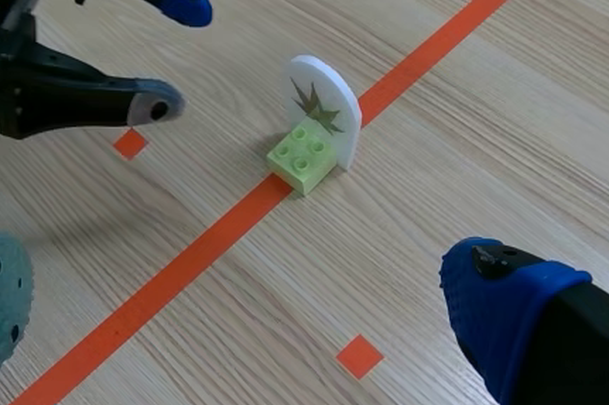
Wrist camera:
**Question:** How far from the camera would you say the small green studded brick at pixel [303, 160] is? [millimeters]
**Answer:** 350 mm

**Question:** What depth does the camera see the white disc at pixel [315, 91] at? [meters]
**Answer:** 0.317 m

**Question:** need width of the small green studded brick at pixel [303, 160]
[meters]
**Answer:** 0.038 m

